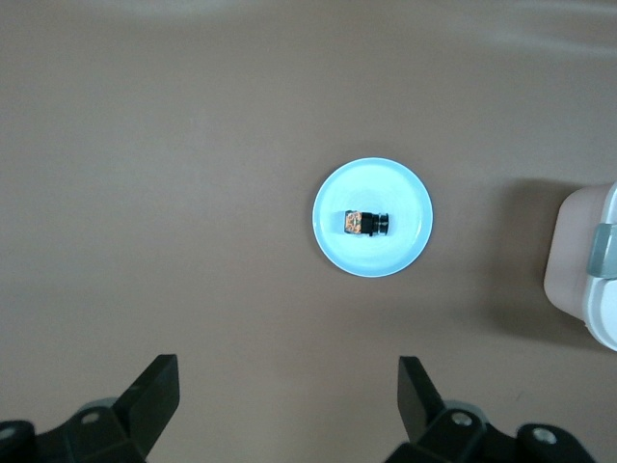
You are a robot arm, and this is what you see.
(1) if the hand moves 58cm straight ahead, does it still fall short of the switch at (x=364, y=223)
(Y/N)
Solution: N
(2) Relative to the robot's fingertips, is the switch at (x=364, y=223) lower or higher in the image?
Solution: higher
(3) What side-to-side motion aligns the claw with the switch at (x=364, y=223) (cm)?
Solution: right: 9.0cm
